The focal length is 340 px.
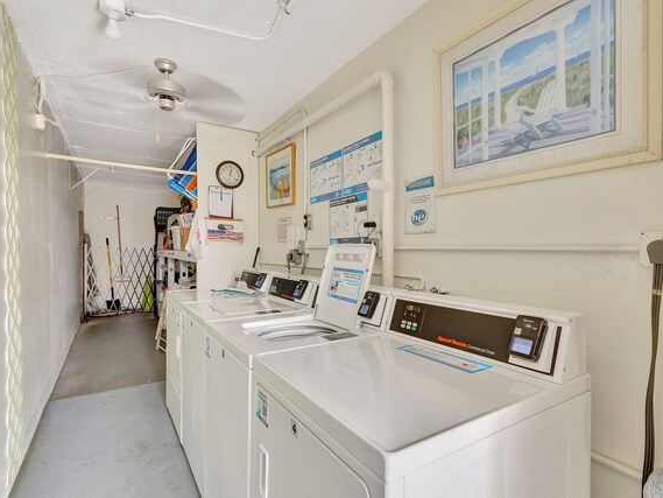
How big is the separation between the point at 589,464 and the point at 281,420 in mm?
882

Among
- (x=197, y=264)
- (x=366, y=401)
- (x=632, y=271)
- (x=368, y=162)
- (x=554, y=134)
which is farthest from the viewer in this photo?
(x=197, y=264)

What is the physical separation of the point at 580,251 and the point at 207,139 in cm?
317

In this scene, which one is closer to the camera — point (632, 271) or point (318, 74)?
point (632, 271)

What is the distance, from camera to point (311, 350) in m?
1.18

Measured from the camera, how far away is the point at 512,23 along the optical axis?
4.10 feet

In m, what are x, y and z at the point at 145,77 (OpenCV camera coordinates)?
(-1.29, -1.19, 2.44)

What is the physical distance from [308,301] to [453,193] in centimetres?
100

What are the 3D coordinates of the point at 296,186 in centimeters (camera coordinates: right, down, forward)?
(-28, -52, 283)

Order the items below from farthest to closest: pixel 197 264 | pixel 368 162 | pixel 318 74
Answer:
1. pixel 197 264
2. pixel 318 74
3. pixel 368 162

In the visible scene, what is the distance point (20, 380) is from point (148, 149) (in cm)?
300

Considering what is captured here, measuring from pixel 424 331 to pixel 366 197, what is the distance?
40.2 inches

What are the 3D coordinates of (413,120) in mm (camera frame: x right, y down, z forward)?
(416, -648, 1706)

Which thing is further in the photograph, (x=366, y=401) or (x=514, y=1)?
(x=514, y=1)

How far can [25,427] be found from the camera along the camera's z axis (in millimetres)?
2118

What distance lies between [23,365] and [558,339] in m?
2.74

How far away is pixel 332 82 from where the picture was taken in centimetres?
239

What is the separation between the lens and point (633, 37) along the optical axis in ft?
3.08

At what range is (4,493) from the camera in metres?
1.71

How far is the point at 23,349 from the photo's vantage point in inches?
84.0

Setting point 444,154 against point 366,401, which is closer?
point 366,401

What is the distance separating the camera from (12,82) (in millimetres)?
1914

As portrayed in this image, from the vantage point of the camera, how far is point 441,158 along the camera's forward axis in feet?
5.03
